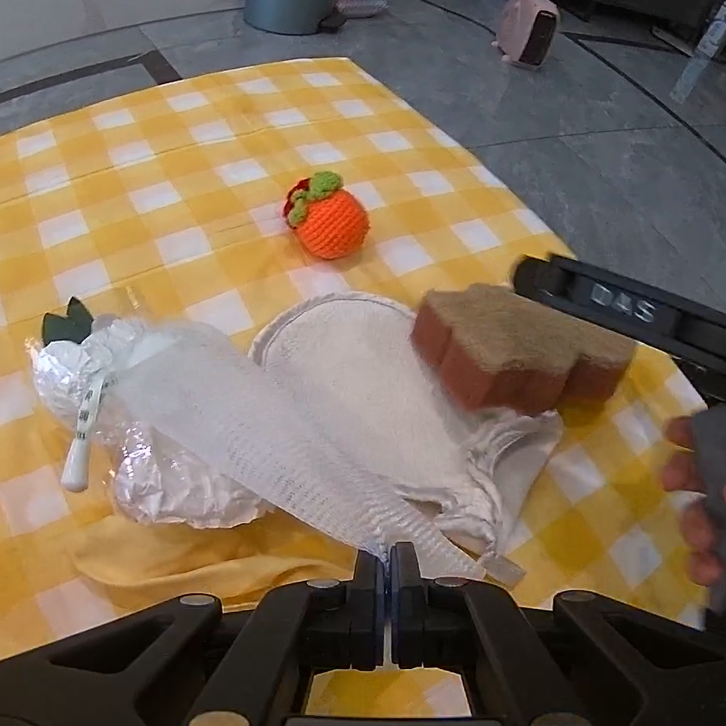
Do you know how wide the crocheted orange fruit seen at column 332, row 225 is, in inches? 1.6
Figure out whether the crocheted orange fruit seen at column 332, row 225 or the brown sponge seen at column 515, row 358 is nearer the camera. brown sponge
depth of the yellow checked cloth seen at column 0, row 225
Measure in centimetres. 28.2
